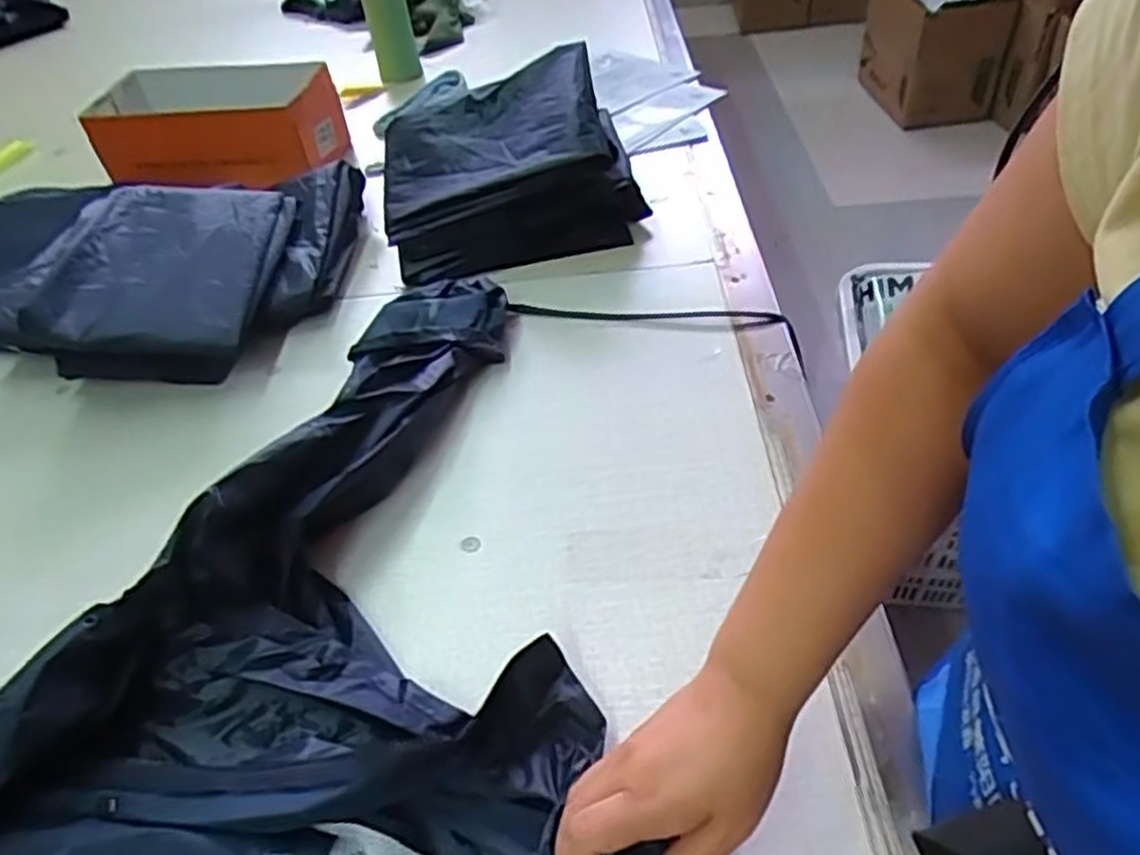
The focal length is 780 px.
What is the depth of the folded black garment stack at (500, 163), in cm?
91.3
